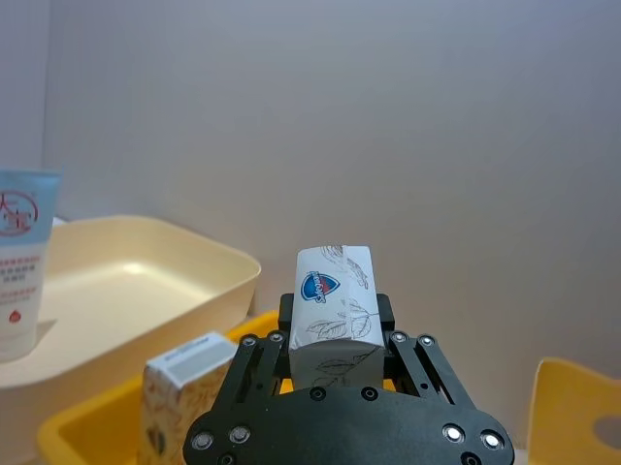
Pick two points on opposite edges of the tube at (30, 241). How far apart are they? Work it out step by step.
Actual size: about 17.2 cm
Edge pixels: (30, 171), (30, 351)
Size in the image = 351 - 171 = 180 px
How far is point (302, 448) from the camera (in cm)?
10.1
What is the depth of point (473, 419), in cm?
11.1
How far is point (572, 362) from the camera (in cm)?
37.1
